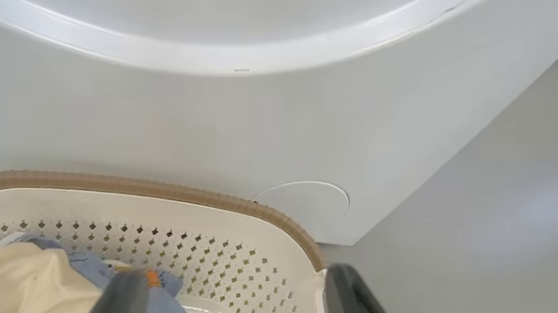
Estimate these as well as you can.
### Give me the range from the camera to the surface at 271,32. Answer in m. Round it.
0.31

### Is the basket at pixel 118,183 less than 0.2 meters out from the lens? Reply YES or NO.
NO

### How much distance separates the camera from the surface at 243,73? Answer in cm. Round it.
31

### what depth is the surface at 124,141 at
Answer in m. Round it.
0.34

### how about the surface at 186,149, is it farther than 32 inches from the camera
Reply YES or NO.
NO

